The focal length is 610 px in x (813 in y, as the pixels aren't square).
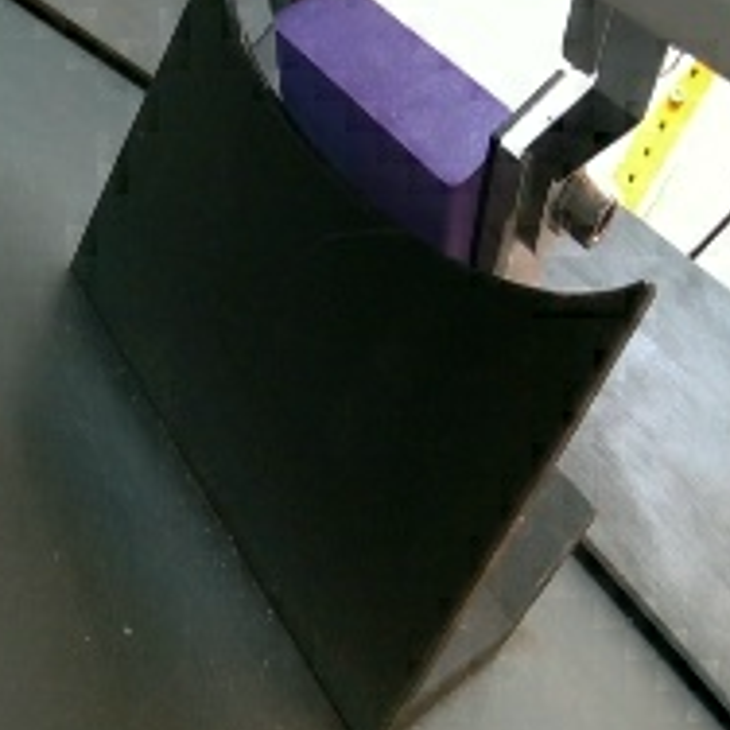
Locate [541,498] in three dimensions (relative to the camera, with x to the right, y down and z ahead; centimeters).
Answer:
(5.4, 3.1, 18.8)

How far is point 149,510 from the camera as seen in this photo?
113 millimetres

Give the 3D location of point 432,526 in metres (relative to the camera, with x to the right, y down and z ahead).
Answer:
(0.012, 0.021, 0.106)

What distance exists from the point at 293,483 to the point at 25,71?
224 millimetres

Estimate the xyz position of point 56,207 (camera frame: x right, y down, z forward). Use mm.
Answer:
(-93, -36, 181)

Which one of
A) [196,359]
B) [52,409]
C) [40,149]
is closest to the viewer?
[52,409]

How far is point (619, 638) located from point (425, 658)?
19.0 cm

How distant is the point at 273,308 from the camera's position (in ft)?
0.414

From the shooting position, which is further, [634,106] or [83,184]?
[83,184]

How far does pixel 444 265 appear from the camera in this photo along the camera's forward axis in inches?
4.25

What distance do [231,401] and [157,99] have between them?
0.212 feet

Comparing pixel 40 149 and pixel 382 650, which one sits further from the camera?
pixel 40 149

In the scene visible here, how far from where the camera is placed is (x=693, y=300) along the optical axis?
0.392 metres

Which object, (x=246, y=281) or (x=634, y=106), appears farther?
(x=246, y=281)

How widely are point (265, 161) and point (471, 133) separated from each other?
4.5 cm

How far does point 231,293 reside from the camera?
5.23 inches

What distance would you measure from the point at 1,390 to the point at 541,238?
3.91 inches

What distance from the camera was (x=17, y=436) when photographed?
0.338ft

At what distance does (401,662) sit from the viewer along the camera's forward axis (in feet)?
0.350

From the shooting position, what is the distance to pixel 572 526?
184 mm

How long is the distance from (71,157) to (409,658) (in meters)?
0.191

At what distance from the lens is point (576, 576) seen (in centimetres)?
28.5

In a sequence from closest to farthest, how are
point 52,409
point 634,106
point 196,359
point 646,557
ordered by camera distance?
point 634,106 < point 52,409 < point 196,359 < point 646,557
